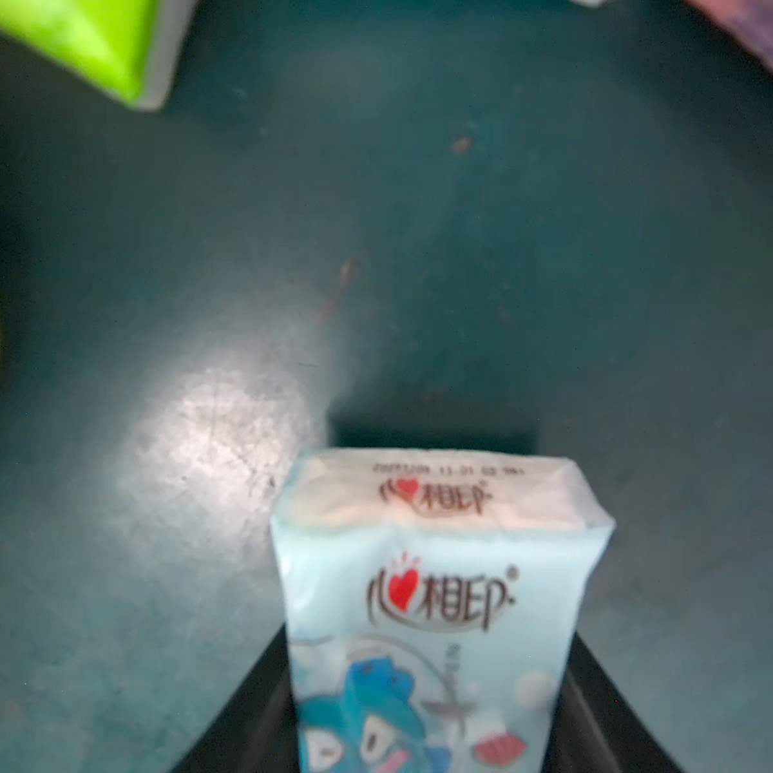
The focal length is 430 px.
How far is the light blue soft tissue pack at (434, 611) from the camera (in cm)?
6.3
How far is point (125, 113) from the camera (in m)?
0.08
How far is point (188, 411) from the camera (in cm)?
9.2
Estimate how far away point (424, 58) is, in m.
0.08
